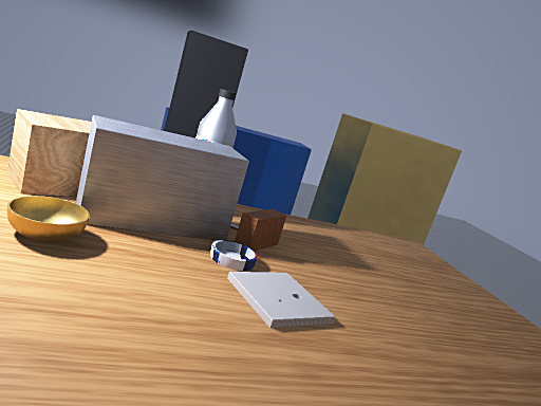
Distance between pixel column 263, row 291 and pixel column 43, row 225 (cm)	27
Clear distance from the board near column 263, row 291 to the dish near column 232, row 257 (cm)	2
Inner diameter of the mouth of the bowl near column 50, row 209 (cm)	9
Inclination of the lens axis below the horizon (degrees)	14
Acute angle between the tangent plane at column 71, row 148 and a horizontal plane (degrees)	90
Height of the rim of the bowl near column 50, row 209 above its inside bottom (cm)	3
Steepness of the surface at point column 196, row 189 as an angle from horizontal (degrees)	90
